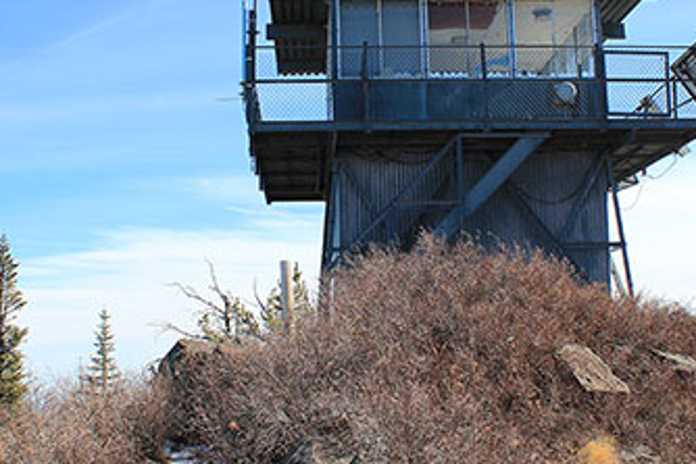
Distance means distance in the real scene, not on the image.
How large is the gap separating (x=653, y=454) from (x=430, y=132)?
318 inches

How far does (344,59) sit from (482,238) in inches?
177

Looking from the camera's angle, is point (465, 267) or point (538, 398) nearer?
point (538, 398)

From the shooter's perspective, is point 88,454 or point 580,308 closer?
point 88,454

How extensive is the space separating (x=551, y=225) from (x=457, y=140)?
2.74 metres

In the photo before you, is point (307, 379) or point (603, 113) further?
point (603, 113)

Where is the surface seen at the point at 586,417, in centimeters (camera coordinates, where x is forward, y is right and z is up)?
(922, 274, -212)

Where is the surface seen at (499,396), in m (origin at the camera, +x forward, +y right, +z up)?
(9.04, 1.70, -1.84)

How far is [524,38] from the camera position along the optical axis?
16510 millimetres

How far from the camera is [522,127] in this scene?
15138 millimetres

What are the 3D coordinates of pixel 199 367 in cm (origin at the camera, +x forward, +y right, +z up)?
(1109, -203, -185)

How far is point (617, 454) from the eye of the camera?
28.8 feet

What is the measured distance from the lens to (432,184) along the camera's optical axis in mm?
15999

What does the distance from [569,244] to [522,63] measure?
3.83 meters

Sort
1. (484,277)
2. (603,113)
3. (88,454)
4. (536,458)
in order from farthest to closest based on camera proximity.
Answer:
(603,113) > (484,277) > (88,454) > (536,458)

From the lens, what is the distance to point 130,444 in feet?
30.8

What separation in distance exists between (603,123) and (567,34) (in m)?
2.54

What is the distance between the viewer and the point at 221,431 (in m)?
8.64

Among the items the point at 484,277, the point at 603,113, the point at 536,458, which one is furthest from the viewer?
the point at 603,113

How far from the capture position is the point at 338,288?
11.6 m

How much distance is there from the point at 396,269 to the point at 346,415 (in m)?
4.42

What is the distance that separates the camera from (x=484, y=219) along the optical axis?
1600cm

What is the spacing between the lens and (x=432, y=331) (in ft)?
33.1
